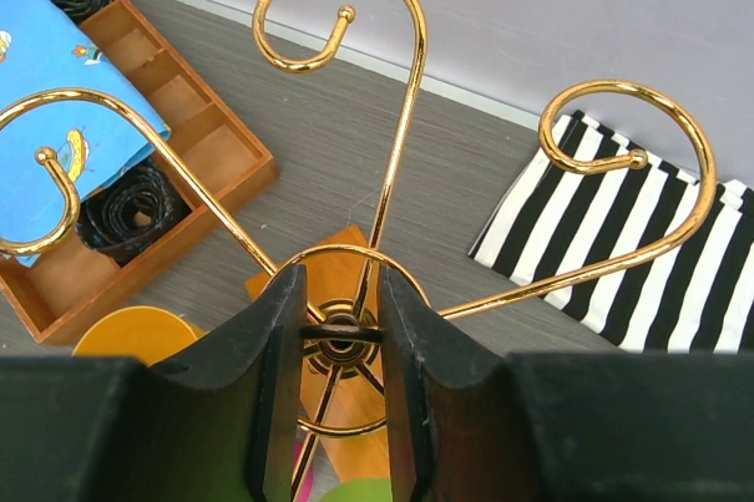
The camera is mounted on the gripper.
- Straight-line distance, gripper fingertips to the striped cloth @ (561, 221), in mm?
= 396
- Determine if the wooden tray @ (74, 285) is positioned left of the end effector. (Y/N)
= Y
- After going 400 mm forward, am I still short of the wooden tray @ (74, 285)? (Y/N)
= N
